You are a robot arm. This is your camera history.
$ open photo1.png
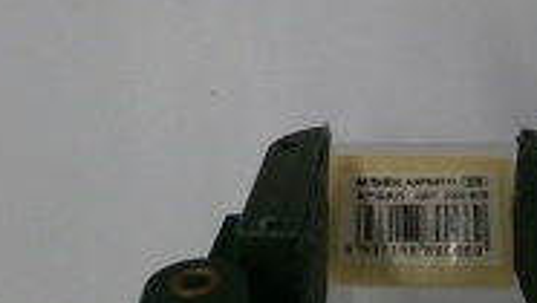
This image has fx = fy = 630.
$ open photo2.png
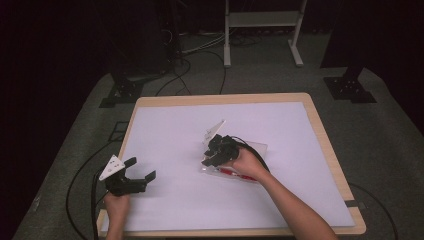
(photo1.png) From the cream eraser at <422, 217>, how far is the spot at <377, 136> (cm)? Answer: 7 centimetres
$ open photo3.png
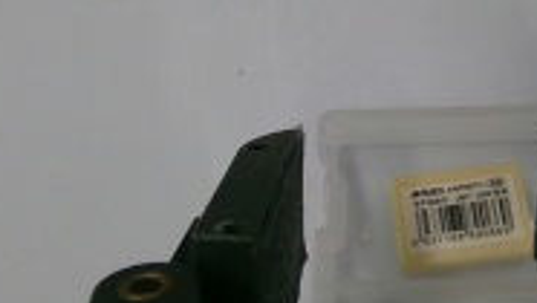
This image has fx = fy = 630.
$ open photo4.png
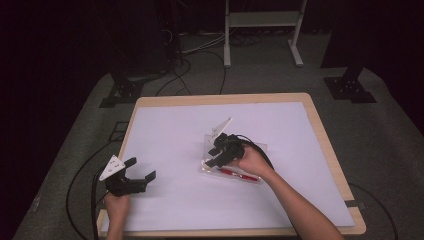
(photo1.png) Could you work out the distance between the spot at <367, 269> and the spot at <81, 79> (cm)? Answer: 12 centimetres
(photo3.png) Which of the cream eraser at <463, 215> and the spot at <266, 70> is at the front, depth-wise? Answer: The cream eraser at <463, 215>
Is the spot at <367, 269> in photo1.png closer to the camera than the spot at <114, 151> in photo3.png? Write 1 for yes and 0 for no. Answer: 1
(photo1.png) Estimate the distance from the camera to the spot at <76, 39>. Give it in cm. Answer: 19 centimetres
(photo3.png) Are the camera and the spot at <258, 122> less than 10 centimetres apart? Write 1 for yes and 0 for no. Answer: 0
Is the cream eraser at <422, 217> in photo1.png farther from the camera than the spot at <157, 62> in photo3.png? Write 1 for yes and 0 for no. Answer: 0
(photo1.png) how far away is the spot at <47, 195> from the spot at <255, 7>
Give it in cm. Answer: 8 centimetres
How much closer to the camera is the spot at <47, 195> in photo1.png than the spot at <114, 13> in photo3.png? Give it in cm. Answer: 3 centimetres
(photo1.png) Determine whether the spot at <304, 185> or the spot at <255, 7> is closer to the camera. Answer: The spot at <304, 185>
